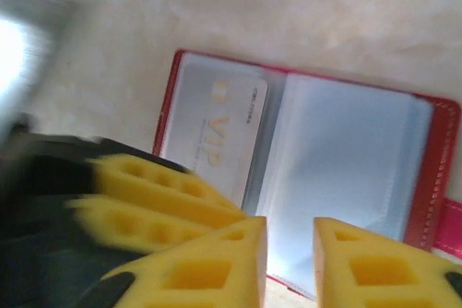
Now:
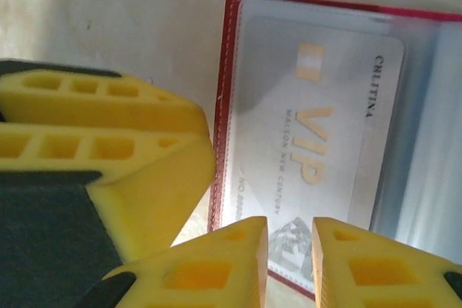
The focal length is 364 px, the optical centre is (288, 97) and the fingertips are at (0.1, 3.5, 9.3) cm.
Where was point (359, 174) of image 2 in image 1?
[241, 158]
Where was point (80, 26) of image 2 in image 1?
[62, 64]
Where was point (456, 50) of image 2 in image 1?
[293, 87]
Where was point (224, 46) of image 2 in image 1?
[169, 81]
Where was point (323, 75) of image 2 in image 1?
[226, 99]
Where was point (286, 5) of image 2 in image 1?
[209, 59]
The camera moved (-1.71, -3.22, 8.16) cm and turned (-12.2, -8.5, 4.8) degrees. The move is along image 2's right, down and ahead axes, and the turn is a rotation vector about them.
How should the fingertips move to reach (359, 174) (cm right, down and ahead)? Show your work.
Match in image 1: (241, 158)
Lens distortion: small
With the camera's turn undone = (241, 158) rotated by (12.2, 8.5, -4.8) degrees = (298, 81)
Disparity in y = 81 − 174 = -93 px
Pixels from centre = 81 − 97 = -16 px
Depth = (focal length × move down − pixels from centre × move ahead) ÷ disparity = (364 × (-3.22) − (-16) × 8.16) ÷ (-93) = (-1172.08 − (-130.56)) ÷ (-93) = -1041.52 ÷ (-93) = 11.2 cm
Right of the camera = (x − centre x) × depth ÷ focal length = (359 − 288) × 11.2 ÷ 364 = 2.2 cm
Down from the camera = (y − centre y) × depth ÷ focal length = (174 − 97) × 11.2 ÷ 364 = 2.4 cm
From the fingertips = (right, down, depth) − fingertips = (2.2, 2.4, 11.2) − (0.1, 3.5, 9.3) = (2.1, -1.1, 1.9) cm
Is that point where the fingertips would close? no
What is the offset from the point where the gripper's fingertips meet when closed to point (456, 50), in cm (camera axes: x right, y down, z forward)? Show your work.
Match in image 1: (293, 87)
Lens distortion: small
With the camera's turn undone = (293, 87) rotated by (12.2, 8.5, -4.8) degrees = (344, 4)
Disparity in x = 344 − 456 = -112 px
Pixels from centre = 344 − 288 = 56 px
Depth = (focal length × move right − pixels from centre × move ahead) ÷ disparity = (364 × (-1.71) − 56 × 8.16) ÷ (-112) = (-622.44 − 456.96) ÷ (-112) = -1079.4 ÷ (-112) = 9.6 cm
Right of the camera = (x − centre x) × depth ÷ focal length = (456 − 288) × 9.6 ÷ 364 = 4.4 cm
Down from the camera = (y − centre y) × depth ÷ focal length = (50 − 97) × 9.6 ÷ 364 = -1.2 cm
From the fingertips = (right, down, depth) − fingertips = (4.4, -1.2, 9.6) − (0.1, 3.5, 9.3) = (4.3, -4.7, 0.3) cm
Is that point where the fingertips would close? no
